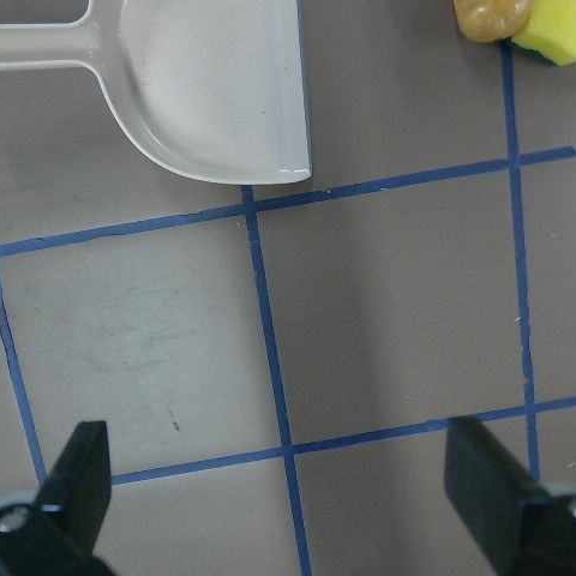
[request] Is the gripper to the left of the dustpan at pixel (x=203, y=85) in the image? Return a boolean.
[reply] false
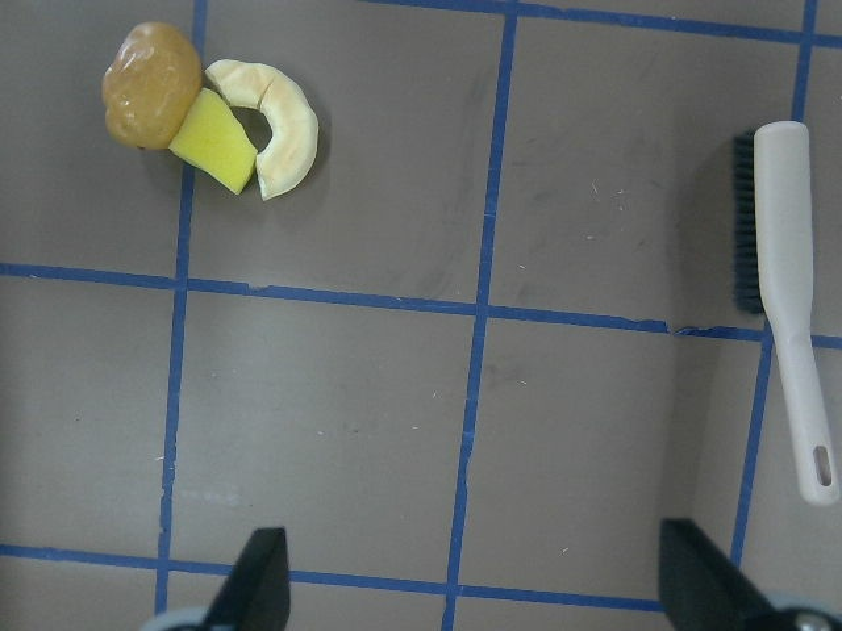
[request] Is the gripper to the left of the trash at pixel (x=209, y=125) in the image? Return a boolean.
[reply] false
